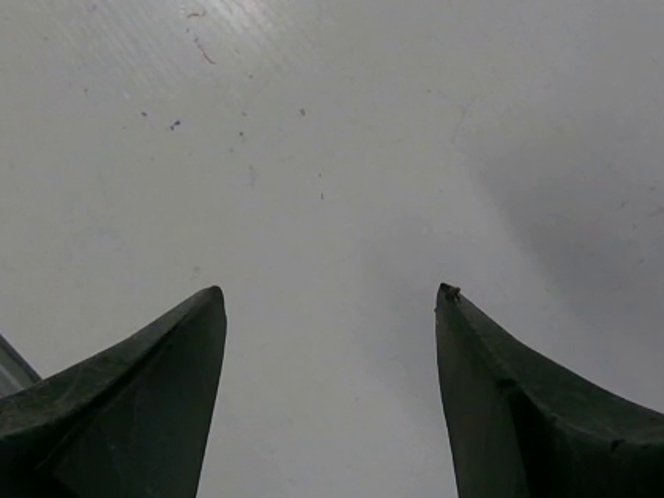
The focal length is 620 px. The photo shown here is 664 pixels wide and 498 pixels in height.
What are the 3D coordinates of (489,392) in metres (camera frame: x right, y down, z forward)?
(0.023, 0.021, 0.090)

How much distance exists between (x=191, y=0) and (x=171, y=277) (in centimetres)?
13.9

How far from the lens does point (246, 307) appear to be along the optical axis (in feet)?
1.06

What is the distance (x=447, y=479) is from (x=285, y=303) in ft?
0.44

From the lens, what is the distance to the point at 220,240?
31.0 centimetres

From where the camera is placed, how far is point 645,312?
0.28m

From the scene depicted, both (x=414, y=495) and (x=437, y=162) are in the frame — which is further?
(x=414, y=495)

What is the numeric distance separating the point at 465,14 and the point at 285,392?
21.2 cm

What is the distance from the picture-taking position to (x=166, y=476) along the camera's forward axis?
107 millimetres

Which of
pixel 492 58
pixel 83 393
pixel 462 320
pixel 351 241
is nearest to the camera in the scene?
pixel 83 393

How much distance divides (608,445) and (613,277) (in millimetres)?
247

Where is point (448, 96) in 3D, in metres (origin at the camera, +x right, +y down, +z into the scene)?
(0.049, -0.065, 0.257)

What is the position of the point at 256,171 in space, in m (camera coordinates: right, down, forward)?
(-0.036, -0.037, 0.291)

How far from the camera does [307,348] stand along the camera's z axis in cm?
32.4

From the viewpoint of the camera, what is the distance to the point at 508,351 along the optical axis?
0.10 m

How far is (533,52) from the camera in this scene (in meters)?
0.24

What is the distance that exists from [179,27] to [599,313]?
230 millimetres

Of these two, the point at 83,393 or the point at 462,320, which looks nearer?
the point at 83,393

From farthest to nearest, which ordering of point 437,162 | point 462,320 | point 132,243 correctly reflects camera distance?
point 132,243, point 437,162, point 462,320

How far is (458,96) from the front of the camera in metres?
0.26

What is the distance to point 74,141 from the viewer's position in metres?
0.31

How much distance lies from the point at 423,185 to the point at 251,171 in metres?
0.08

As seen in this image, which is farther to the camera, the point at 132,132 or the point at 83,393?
the point at 132,132
